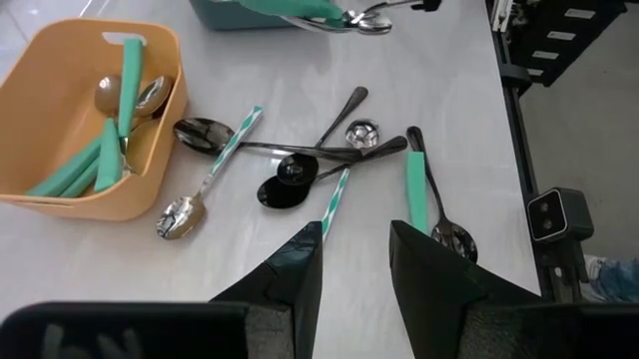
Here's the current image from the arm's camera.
Q1. The black spoon @ <449, 233> doesn't move. Which way, right or left, does the striped teal-and-white handle @ <254, 116> need to travel in the image to reach it?
A1. Right

Q2. is the claw on the right of the teal handle @ <54, 184>? Return a boolean.
A2. True

Q3. To drag the striped teal-and-white handle @ <254, 116> across to the teal handle @ <54, 184>, does it go up or down in the image?
A3. Down

Q4. Can you tell me whether moving the gripper 33 centimeters forward would bring its fingertips beyond the teal handle @ <54, 184>? Return a boolean.
A4. True

Q5. In the camera image, is the black spoon @ <449, 233> up or down from the striped teal-and-white handle @ <254, 116>?
A5. Down

Q6. i'm wondering: would 10 centimeters forward leave the fingertips short of the black spoon @ <449, 233>? Return a boolean.
A6. True

